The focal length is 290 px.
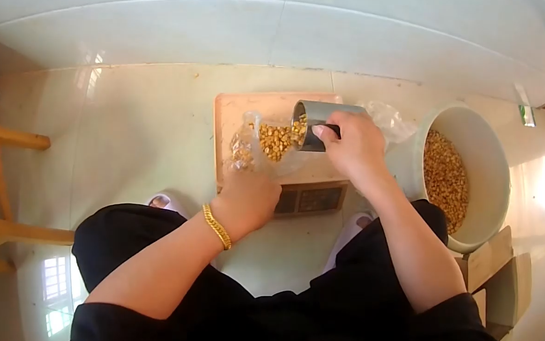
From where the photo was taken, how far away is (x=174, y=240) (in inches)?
11.10

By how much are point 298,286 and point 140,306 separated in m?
0.561

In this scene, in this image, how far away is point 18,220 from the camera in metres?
0.620

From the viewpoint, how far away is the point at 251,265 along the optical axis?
2.395ft

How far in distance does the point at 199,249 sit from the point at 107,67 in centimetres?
77.0

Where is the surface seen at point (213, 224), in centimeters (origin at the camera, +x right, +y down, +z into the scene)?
(-6.3, 5.9, 30.2)

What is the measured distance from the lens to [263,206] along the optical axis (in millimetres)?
362

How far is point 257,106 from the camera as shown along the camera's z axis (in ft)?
2.267

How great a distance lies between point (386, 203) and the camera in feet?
1.106

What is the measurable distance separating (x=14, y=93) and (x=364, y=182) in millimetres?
1149

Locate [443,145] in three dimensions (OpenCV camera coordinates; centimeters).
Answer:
(46.5, -5.7, 67.3)

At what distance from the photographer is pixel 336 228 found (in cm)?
77.2

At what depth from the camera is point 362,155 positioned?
34.3 centimetres

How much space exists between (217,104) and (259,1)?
26.7 centimetres

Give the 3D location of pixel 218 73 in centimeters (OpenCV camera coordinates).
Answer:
(-16.4, -29.2, 82.5)

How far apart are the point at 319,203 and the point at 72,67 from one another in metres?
0.900

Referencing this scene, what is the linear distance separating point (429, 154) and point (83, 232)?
0.759 m

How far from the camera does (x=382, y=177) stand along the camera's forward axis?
340 mm
